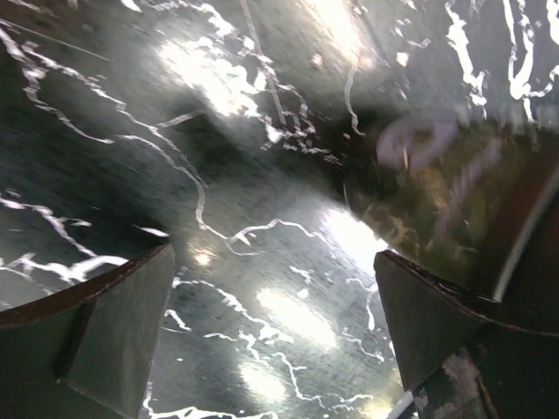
Which sits closer to the camera, the point at (443, 100) or the marbled table at (218, 174), in this frame? Answer in a sentence. -> That's the marbled table at (218, 174).
how far away is the point at (83, 330) from the camera in this shot
Answer in a sentence. -> That's 7.8 centimetres.
What's the depth of the point at (207, 327) in this frame? Tell me briefly. -> Looks like 18.2 centimetres.
how much behind the point at (242, 50) is the point at (245, 328)
Tell me briefly. -> About 5.9 centimetres further away.
Distance of the point at (213, 63) from the lens? Tell me briefly. -> Approximately 13.2 centimetres.
